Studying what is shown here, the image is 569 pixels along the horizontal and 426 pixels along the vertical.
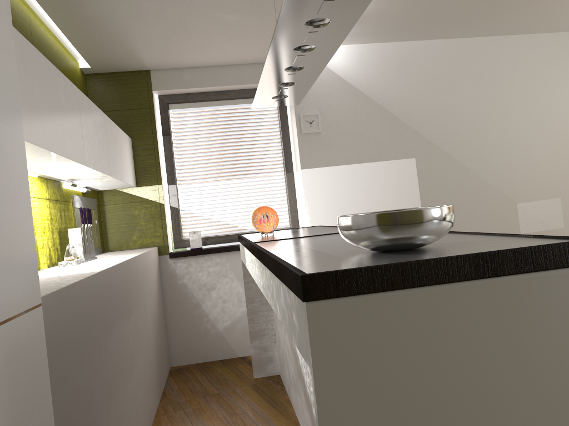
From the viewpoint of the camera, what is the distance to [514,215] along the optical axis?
15.6ft

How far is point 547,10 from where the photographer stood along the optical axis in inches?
166

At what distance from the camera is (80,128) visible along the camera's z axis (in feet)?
8.75

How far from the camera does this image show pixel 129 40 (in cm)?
368

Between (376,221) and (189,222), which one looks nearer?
(376,221)

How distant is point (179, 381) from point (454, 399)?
334 cm

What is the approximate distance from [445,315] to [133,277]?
2.39 m

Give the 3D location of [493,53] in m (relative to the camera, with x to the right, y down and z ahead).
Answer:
(2.02, -1.54, 4.75)

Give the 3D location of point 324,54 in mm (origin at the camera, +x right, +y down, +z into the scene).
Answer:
(187, -748, 2316)

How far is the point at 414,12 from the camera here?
394cm

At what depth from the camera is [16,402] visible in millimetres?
1237

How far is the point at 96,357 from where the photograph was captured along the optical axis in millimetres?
2028

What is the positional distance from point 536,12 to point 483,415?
13.9 ft

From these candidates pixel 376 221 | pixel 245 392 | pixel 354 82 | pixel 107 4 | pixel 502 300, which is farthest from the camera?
pixel 354 82

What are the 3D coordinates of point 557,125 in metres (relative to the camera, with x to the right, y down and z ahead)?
(2.67, -0.86, 4.83)

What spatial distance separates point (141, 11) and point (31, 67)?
55.4 inches

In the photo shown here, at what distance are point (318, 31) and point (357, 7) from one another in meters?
0.24

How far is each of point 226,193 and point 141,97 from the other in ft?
3.77

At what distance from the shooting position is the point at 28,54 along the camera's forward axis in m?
1.97

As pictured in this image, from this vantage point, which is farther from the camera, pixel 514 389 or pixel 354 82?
pixel 354 82

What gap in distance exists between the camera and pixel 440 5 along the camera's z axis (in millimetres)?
3860

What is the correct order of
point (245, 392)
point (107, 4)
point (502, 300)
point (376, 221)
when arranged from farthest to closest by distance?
point (245, 392) → point (107, 4) → point (376, 221) → point (502, 300)

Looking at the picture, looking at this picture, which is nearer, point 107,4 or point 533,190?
point 107,4
